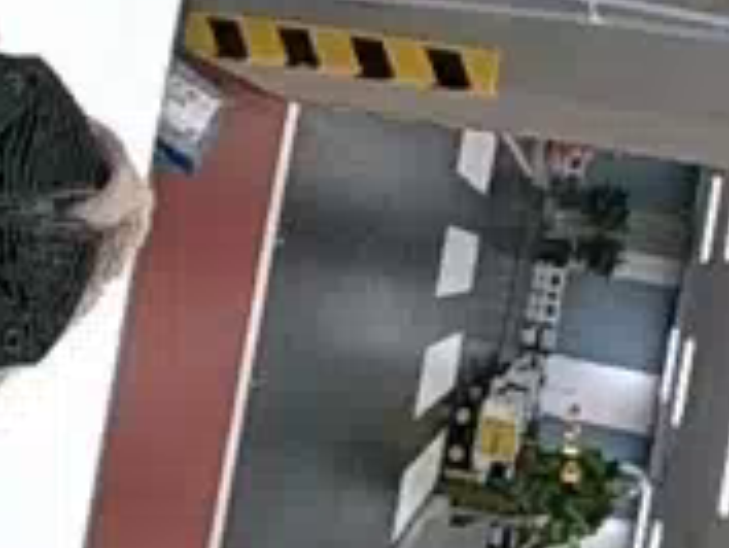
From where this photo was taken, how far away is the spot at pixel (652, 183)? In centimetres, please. 1424.8 cm
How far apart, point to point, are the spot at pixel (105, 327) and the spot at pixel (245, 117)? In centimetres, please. 223.5 cm
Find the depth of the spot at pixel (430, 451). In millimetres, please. 7725 mm
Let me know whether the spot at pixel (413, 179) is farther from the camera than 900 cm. nope
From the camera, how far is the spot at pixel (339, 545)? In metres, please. 5.072 m
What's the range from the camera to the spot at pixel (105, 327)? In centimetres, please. 56.6 cm
